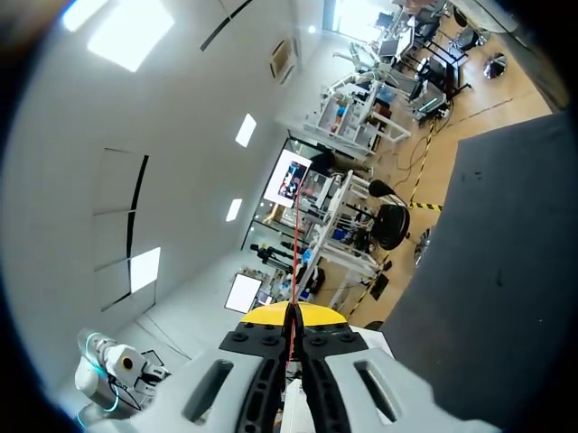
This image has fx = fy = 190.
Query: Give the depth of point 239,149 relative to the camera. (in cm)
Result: Around 345.9 centimetres
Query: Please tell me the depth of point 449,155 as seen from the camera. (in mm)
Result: Around 1223 millimetres
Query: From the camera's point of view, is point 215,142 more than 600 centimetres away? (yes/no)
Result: No
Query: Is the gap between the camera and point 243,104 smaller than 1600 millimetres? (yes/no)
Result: No
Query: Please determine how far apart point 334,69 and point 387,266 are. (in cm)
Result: Around 485.9 centimetres
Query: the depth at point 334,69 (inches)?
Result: Around 146.2 inches
